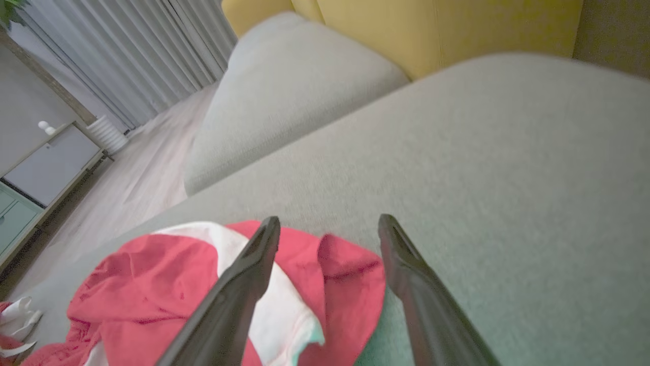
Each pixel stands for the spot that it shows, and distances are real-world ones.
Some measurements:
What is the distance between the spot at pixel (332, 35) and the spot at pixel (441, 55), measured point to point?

19.4 inches

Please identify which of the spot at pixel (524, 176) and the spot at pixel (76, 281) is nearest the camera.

The spot at pixel (524, 176)

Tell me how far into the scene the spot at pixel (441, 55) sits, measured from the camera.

17.6 inches

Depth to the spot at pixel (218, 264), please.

7.6 inches

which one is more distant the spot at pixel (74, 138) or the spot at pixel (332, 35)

The spot at pixel (74, 138)

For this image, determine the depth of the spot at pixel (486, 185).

7.4 inches

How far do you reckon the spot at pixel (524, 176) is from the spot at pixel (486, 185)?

1.0 inches

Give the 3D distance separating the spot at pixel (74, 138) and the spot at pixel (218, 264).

120.6 inches

